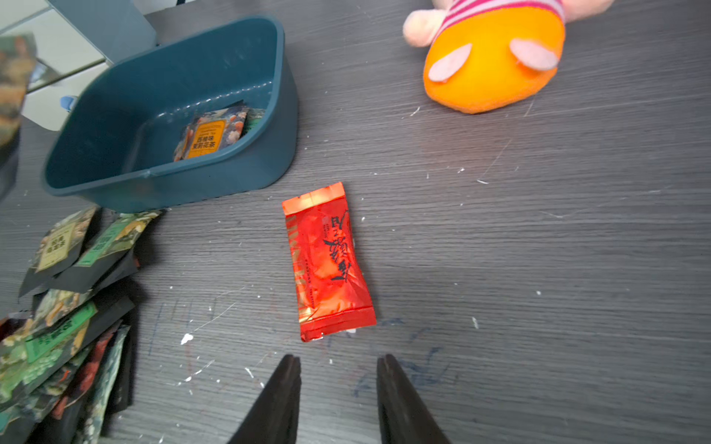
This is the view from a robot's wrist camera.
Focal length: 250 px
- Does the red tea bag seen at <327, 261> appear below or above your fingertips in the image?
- Above
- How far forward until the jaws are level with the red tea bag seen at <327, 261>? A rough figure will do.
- 9 centimetres
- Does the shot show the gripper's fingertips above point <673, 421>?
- Yes
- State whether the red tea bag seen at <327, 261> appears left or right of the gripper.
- Left
